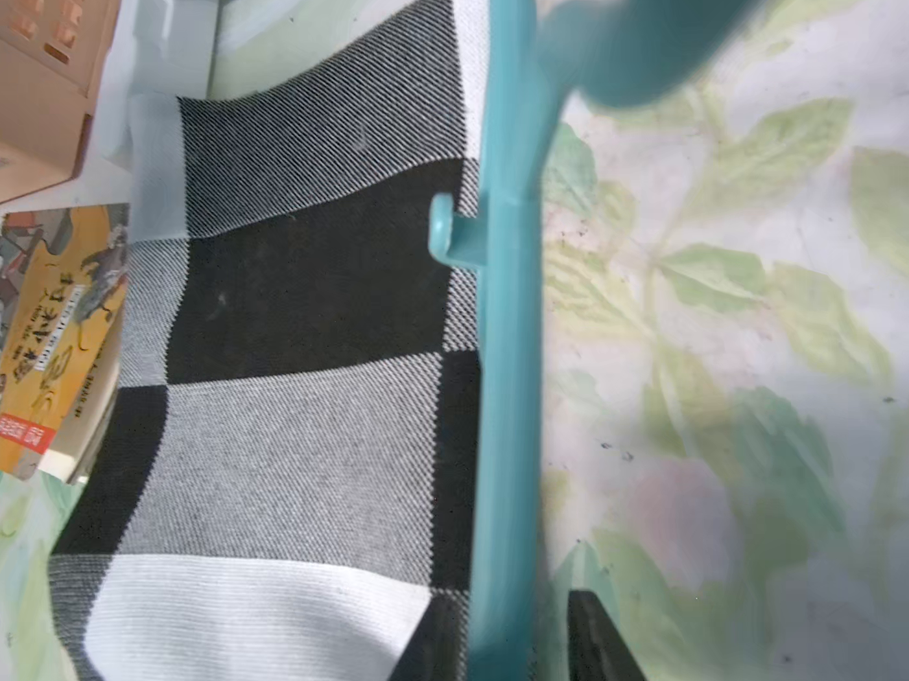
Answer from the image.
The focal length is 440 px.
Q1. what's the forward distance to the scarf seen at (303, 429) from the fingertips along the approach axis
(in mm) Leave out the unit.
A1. 88

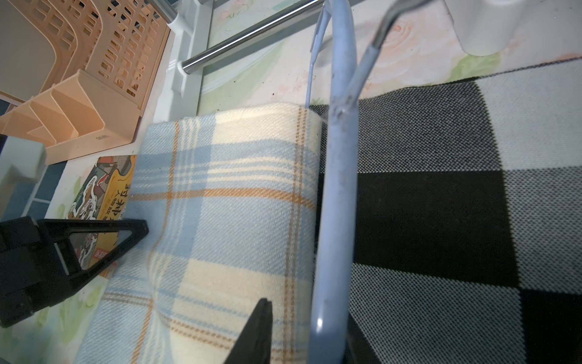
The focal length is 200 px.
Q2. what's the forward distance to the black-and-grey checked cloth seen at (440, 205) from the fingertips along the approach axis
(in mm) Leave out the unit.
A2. 75

